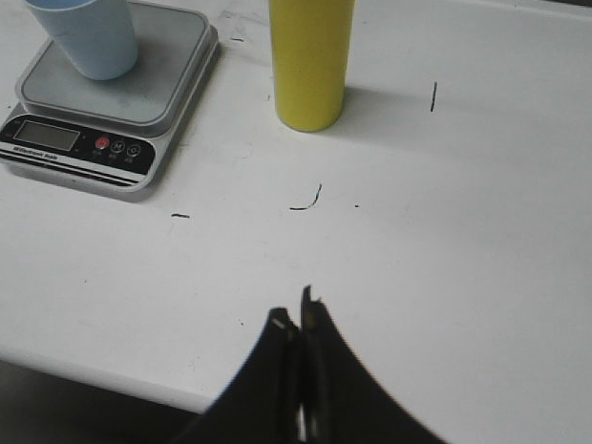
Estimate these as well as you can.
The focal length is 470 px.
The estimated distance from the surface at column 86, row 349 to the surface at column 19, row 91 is 9.4 inches.
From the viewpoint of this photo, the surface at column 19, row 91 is 16.3 inches away.
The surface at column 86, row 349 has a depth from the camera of 13.5 inches.
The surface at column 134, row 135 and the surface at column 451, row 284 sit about 11.5 inches from each other.
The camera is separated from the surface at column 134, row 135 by 16.1 inches.
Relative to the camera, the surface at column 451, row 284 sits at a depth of 14.6 inches.
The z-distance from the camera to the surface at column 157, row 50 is 17.1 inches.
